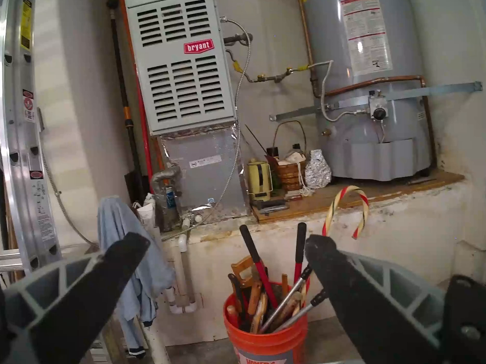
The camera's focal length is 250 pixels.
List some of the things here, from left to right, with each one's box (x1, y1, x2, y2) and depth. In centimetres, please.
blue cloth: [98, 196, 175, 349], 80.6 cm
yellow container: [248, 159, 272, 201], 121.6 cm
wicker basket: [275, 160, 306, 191], 134.2 cm
crumpled aluminum foil: [305, 149, 332, 190], 138.4 cm

